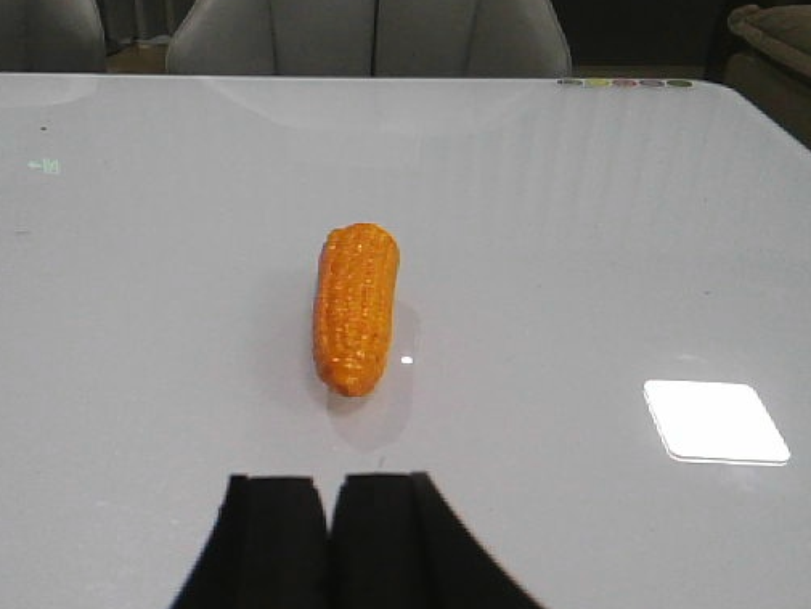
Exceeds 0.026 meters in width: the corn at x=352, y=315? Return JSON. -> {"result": true}
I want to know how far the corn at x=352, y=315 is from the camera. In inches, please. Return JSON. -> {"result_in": 15.3}
